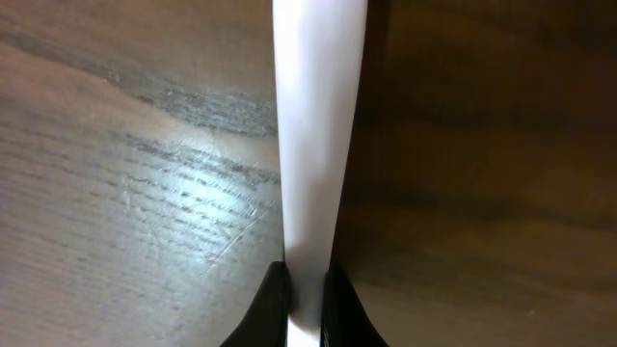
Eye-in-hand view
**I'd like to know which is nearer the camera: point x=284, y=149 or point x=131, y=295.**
I'd say point x=284, y=149.

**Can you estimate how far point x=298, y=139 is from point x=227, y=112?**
Best guess: 0.8 inches.

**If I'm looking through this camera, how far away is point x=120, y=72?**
3.3 inches.

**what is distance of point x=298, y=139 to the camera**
Roughly 3.2 inches from the viewpoint.

